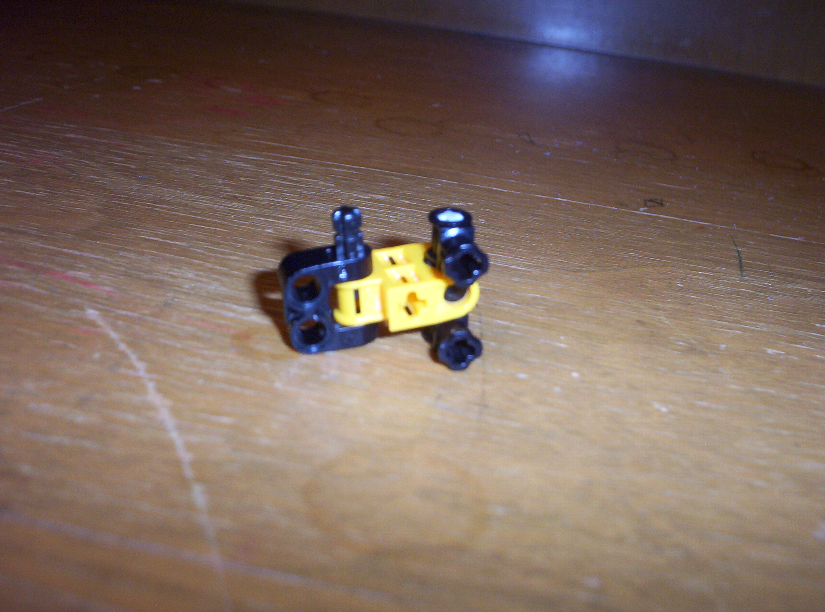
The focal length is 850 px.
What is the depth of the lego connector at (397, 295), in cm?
14.6
